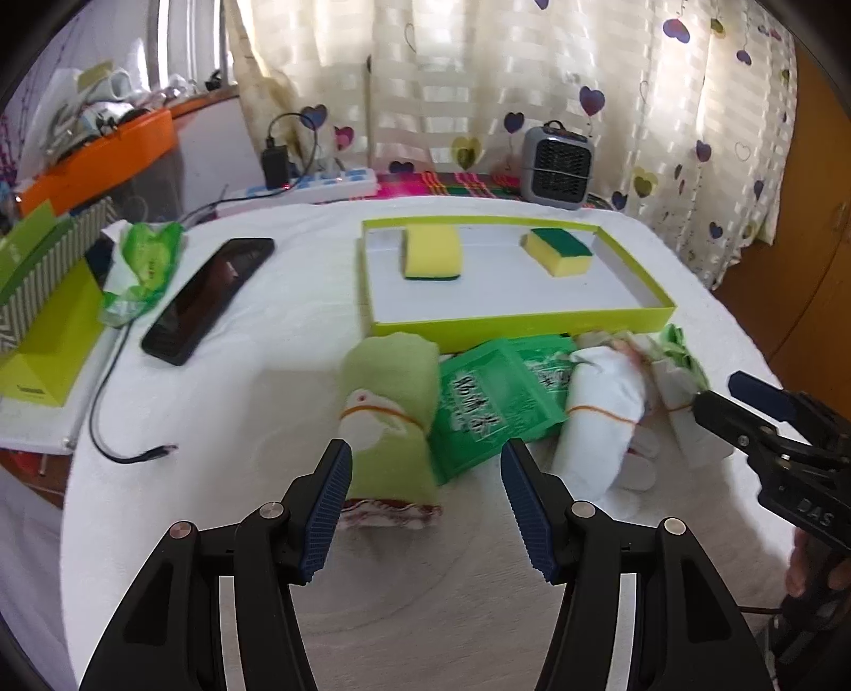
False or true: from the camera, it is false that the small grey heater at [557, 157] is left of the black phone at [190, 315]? true
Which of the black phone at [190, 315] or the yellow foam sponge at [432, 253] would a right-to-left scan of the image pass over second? the black phone
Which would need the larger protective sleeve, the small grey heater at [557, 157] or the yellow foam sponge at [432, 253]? the small grey heater
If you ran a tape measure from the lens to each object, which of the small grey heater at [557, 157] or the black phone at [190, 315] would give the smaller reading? the black phone
